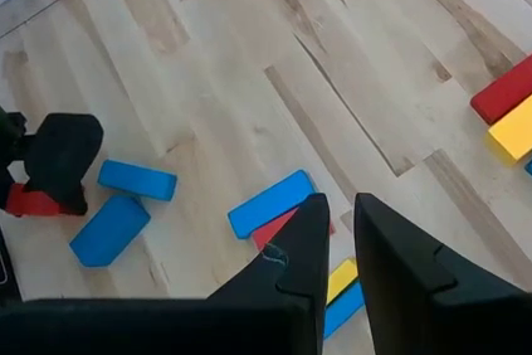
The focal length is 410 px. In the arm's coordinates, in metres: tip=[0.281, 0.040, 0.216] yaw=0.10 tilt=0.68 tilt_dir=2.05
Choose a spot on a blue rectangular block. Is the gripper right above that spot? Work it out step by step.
Blue rectangular block: at (284, 195)
Going straight down, the gripper lands at: (408, 239)
Gap right in the image: about -0.097 m
Gap up in the image: about 0.035 m
Image right, in the arm's axes = (cos(yaw), sin(yaw)) = (cos(0.10), sin(0.10)) = (0.995, 0.100)
Image up, in the arm's axes = (-sin(yaw), cos(yaw)) = (-0.100, 0.995)
Move = gap right * image right + gap up * image up = -0.097 * (0.995, 0.100) + 0.035 * (-0.100, 0.995) = (-0.100, 0.025) m
Goal = tip + move = (0.281, 0.040) + (-0.100, 0.025) = (0.181, 0.065) m
Length of the move = sqrt((-0.100)^2 + 0.025^2) = 0.103 m
Lined up (within 0.02 m)? 0.103 >= 0.02, so no
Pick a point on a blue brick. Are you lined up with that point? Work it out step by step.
Blue brick: at (149, 183)
Going straight down, the gripper lands at: (408, 239)
Gap right in the image: about -0.228 m
Gap up in the image: about 0.051 m
Image right, in the arm's axes = (cos(yaw), sin(yaw)) = (cos(0.10), sin(0.10)) = (0.995, 0.100)
Image up, in the arm's axes = (-sin(yaw), cos(yaw)) = (-0.100, 0.995)
Move = gap right * image right + gap up * image up = -0.228 * (0.995, 0.100) + 0.051 * (-0.100, 0.995) = (-0.232, 0.028) m
Goal = tip + move = (0.281, 0.040) + (-0.232, 0.028) = (0.049, 0.068) m
Length of the move = sqrt((-0.232)^2 + 0.028^2) = 0.234 m
Lined up (within 0.02 m)? 0.234 >= 0.02, so no
